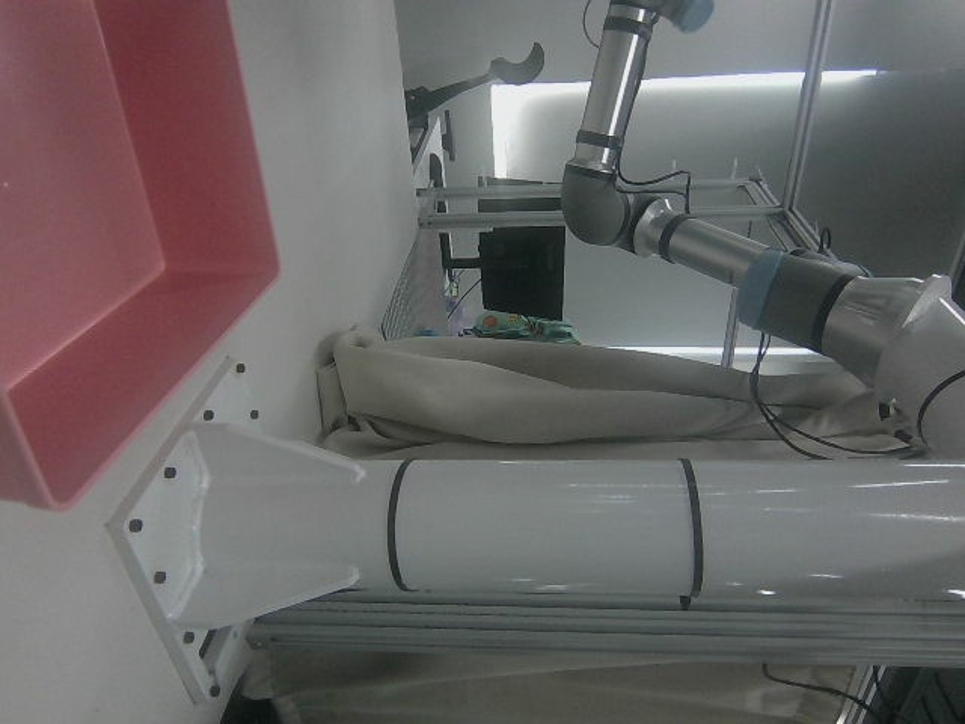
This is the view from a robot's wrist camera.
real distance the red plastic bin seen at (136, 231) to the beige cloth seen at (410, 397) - 47.3 cm
